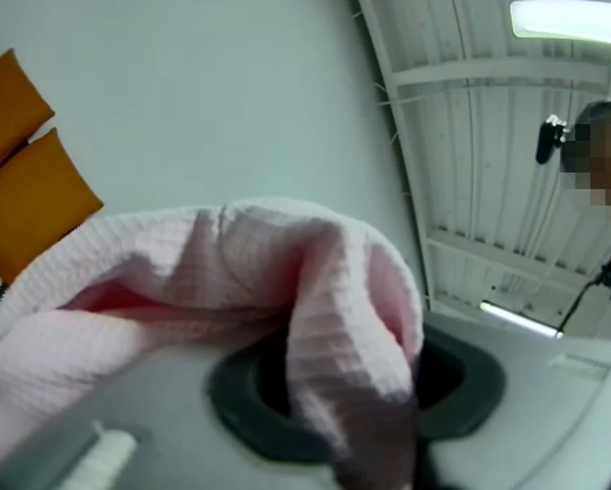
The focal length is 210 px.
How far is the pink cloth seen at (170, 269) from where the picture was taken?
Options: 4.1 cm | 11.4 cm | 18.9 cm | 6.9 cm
11.4 cm
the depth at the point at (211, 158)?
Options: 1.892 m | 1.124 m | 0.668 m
1.124 m
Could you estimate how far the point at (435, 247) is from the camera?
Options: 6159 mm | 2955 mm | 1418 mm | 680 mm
2955 mm
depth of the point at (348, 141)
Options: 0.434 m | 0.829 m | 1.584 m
1.584 m
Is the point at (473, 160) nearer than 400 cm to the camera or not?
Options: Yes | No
Yes
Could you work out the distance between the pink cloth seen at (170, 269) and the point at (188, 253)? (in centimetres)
1.5 cm.
